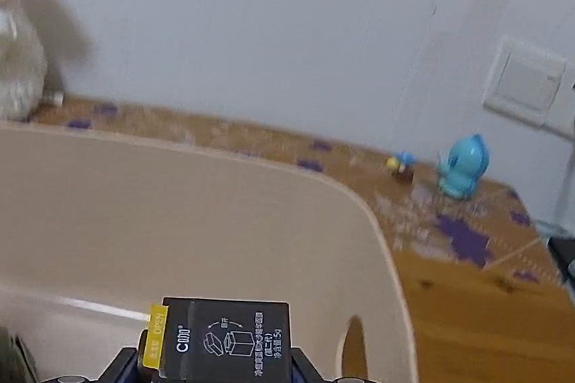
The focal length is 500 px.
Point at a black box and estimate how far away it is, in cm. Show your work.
Position in the image: (221, 377)
Edges: (160, 364), (290, 370)
Span in pixels = √((290 - 160)² + (370 - 364)²) = 130 px
Real span ≈ 3.3 cm
Depth = focal length · real span / span in pixels = 500 · 3.3 / 130 = 12.7 cm
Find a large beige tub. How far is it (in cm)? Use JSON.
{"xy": [57, 232], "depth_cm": 28.1}
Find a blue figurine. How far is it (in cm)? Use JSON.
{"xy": [467, 160], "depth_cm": 46.5}
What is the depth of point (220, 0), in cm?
48.7
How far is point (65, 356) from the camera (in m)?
0.274
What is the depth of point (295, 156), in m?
0.511
